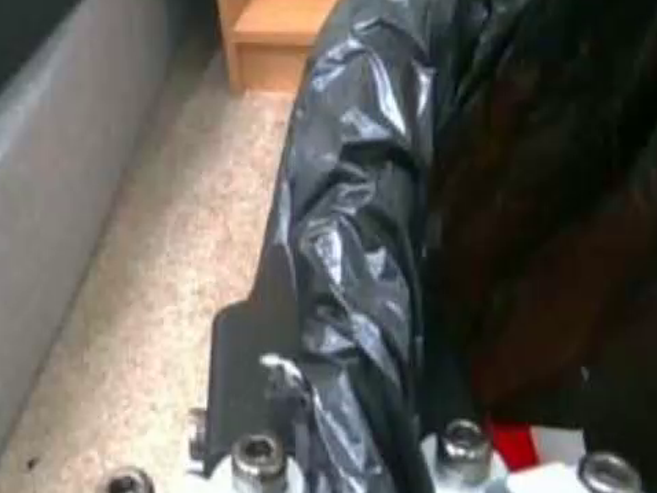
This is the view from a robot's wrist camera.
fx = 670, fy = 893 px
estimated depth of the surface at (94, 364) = 55.2 centimetres.
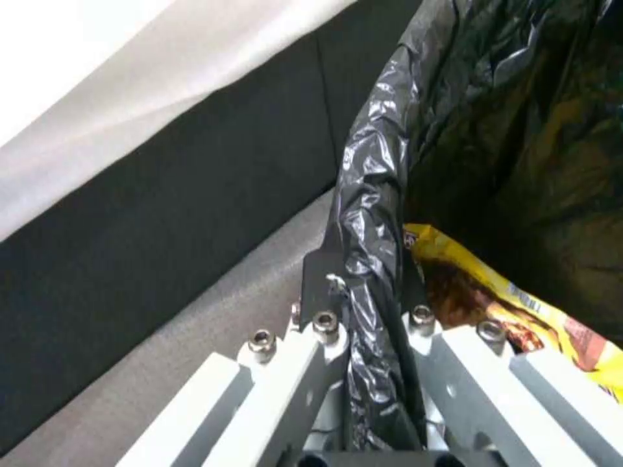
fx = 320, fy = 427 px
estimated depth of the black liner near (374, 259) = 10.7 centimetres.
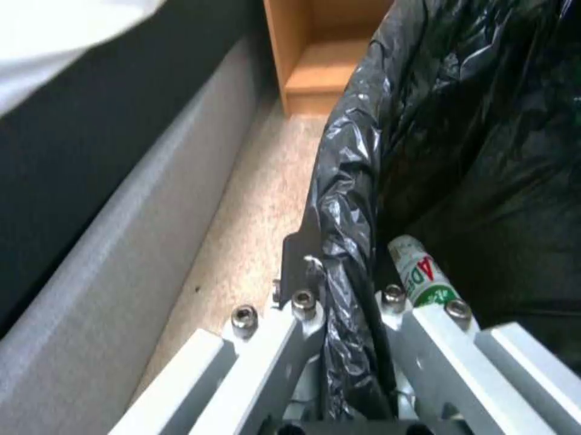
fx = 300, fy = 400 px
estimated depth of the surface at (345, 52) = 78.2 centimetres.
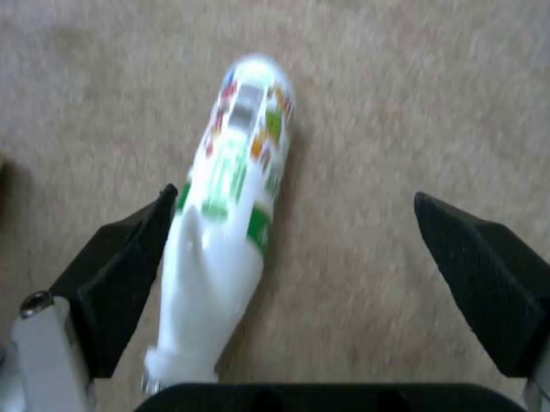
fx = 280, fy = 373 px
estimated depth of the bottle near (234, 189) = 13.8 centimetres.
